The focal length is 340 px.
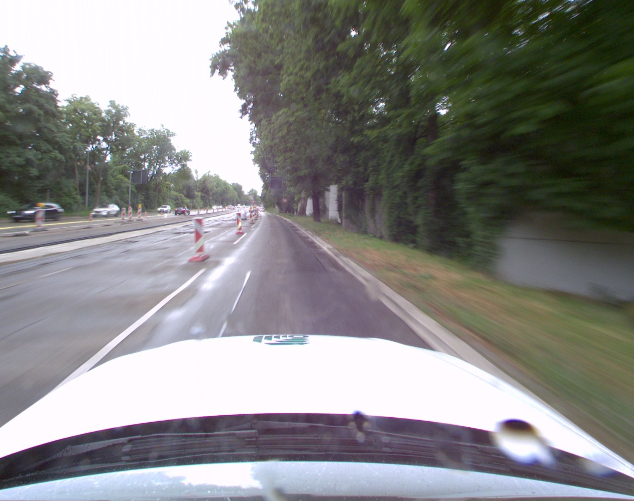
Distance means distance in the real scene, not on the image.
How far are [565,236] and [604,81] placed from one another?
13.3 ft

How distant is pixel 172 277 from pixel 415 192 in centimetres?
1003

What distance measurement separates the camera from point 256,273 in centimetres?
775

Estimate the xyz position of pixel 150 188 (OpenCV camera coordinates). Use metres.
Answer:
(-34.59, -12.58, 66.02)

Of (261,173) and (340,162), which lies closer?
(340,162)

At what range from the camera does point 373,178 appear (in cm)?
1722

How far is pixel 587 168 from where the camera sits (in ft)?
19.3

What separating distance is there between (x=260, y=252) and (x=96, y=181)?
4464 cm

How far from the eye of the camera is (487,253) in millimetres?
7783

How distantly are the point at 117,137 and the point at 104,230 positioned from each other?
108ft

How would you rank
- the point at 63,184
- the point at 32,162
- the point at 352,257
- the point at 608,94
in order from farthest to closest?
the point at 63,184 > the point at 32,162 > the point at 352,257 > the point at 608,94

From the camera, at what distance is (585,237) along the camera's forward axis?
290 inches

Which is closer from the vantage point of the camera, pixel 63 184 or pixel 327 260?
pixel 327 260

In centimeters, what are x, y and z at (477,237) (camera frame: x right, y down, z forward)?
(338, -34, 787)

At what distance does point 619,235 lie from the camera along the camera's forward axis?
23.4 feet

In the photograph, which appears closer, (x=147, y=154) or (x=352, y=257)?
(x=352, y=257)

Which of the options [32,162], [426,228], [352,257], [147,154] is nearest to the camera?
[352,257]

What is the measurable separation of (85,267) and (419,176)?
13.5m

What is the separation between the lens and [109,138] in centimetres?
4510

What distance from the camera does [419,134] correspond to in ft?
65.4

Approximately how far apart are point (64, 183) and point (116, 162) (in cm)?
2277

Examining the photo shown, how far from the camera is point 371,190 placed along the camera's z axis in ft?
56.6

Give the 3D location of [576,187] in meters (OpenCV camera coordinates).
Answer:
(4.50, -1.15, 6.52)
